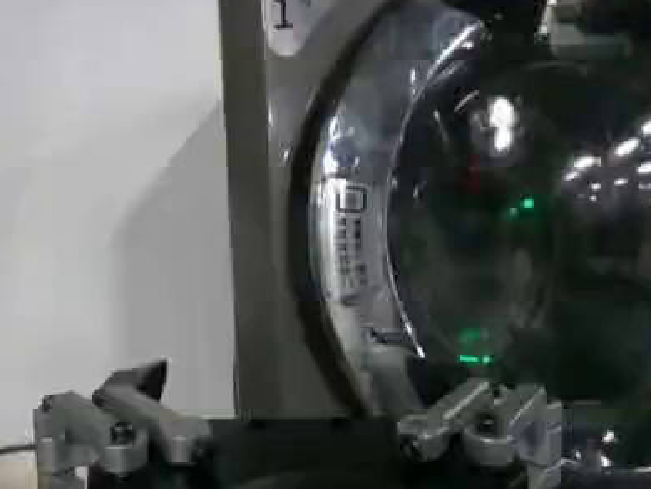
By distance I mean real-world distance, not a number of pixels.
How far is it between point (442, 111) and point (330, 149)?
120 mm

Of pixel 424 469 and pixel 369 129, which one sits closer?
pixel 424 469

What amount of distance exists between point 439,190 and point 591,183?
0.444 ft

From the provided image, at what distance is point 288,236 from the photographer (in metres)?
0.494

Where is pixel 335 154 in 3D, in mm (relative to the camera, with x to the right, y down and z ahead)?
(8, -82, 507)

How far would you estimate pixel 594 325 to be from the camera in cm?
53.9

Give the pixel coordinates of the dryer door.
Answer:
(566, 211)

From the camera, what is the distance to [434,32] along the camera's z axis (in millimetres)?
525

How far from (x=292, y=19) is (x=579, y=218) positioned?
32.0cm

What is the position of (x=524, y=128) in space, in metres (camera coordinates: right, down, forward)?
(0.185, -0.110, 0.541)

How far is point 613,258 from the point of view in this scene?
0.534m

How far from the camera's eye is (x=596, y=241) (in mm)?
534

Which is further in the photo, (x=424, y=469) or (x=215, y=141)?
(x=215, y=141)

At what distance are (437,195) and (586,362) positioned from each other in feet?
0.672

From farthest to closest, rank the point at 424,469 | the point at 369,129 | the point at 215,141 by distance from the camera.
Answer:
the point at 215,141 > the point at 369,129 > the point at 424,469

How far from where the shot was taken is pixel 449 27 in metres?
0.526

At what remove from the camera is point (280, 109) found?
19.53 inches

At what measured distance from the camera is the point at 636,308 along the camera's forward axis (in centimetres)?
53.9
